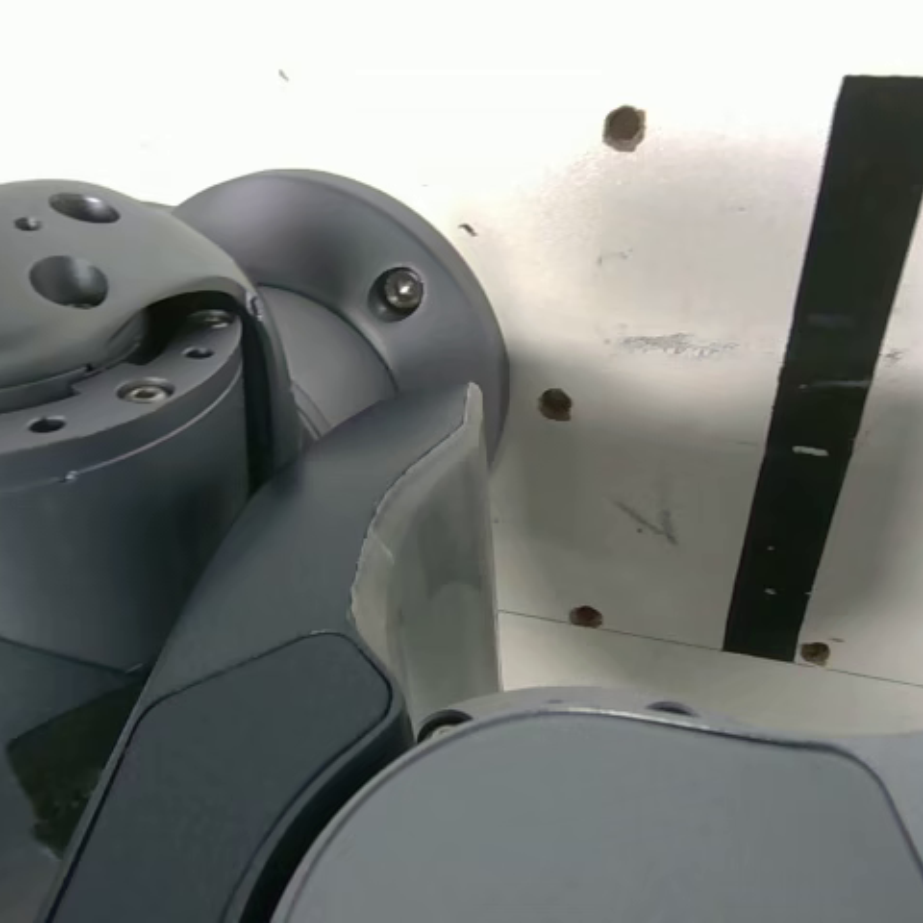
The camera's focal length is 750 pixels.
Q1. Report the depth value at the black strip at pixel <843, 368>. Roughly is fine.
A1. 0.17 meters

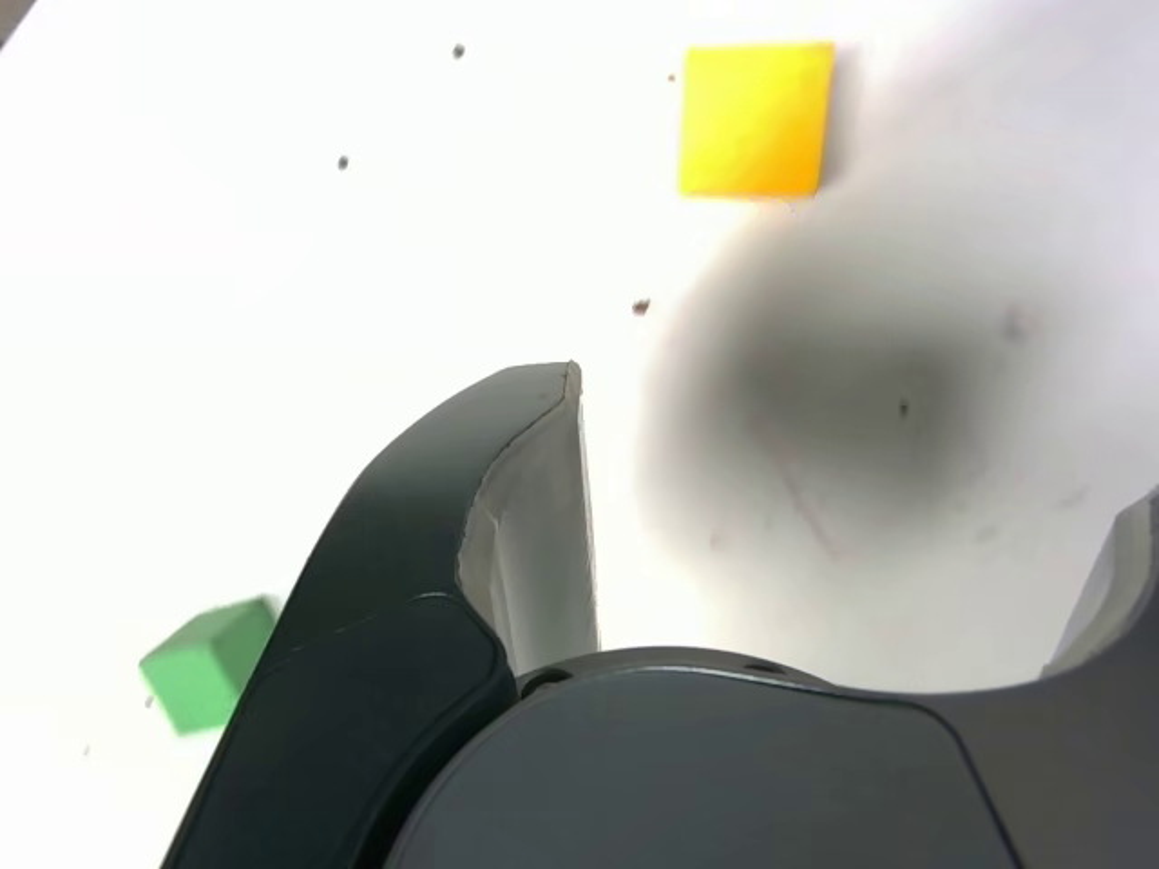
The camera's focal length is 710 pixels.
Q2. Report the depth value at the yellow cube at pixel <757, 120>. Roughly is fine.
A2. 0.20 meters

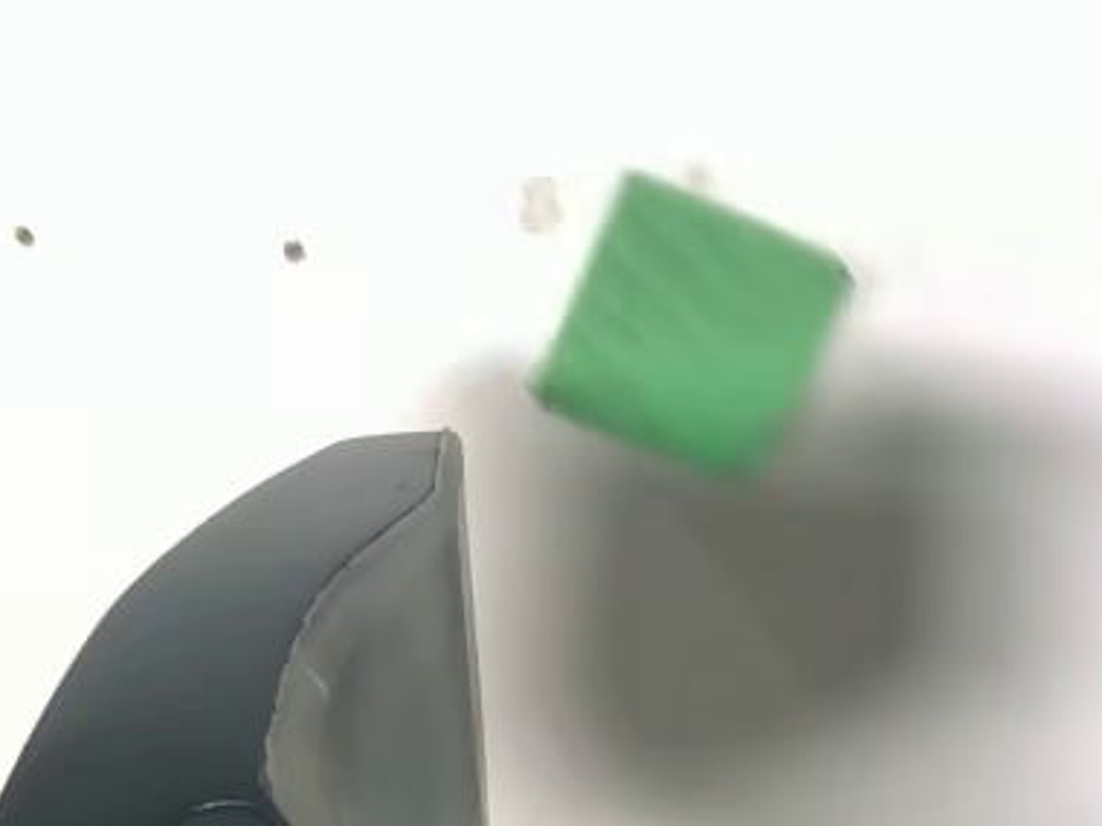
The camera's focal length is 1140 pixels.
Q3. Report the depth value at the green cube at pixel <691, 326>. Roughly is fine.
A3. 0.18 meters

